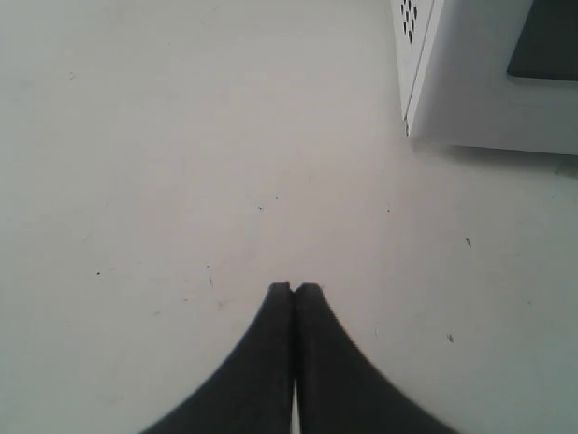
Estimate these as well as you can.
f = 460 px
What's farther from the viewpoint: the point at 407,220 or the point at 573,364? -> the point at 407,220
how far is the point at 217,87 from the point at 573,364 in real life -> 0.357 m
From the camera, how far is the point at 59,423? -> 0.229 m
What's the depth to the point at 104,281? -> 0.287 m
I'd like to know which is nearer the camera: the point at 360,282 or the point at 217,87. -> the point at 360,282
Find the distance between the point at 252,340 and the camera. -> 0.088 m
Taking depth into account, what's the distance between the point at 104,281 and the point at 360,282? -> 0.157 m
